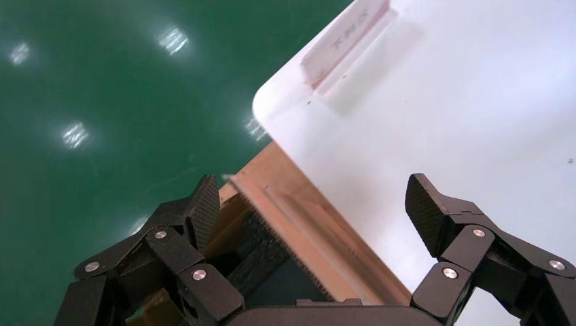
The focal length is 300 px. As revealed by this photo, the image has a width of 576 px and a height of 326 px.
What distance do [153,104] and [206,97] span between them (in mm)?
102

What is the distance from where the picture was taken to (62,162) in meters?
0.557

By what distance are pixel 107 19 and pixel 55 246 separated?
44.1cm

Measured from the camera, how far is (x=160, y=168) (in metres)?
0.524

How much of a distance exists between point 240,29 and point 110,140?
31.1 centimetres

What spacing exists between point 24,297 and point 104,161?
309mm

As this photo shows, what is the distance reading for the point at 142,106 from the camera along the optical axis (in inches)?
20.97

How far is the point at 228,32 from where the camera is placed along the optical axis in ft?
1.676

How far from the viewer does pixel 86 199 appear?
0.547 meters

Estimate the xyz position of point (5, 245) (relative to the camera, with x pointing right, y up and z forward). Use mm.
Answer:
(-552, -154, 571)

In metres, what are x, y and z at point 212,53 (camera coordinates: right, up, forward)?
(-0.134, 0.198, 0.514)

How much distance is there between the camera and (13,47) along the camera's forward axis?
1.902 ft

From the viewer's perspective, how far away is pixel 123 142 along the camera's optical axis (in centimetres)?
53.7

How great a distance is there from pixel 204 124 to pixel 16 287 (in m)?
0.488

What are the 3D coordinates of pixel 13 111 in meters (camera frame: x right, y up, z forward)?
(-0.542, 0.109, 0.576)

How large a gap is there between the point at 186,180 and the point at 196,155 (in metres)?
0.048

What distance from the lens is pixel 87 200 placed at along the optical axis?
0.547m

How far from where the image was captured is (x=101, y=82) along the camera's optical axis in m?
0.548
